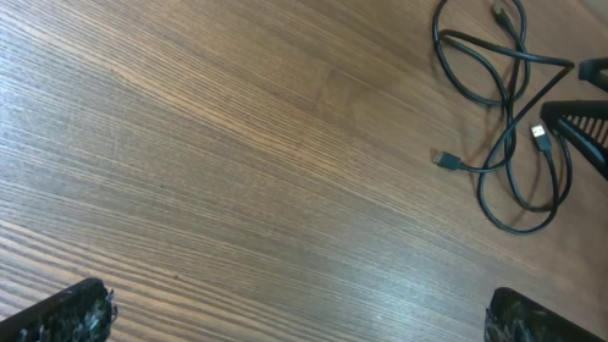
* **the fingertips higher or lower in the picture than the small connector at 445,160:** Lower
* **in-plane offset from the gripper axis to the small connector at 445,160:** Right by 0.150 metres and down by 0.110 metres
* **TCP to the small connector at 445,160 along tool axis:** 0.308 metres
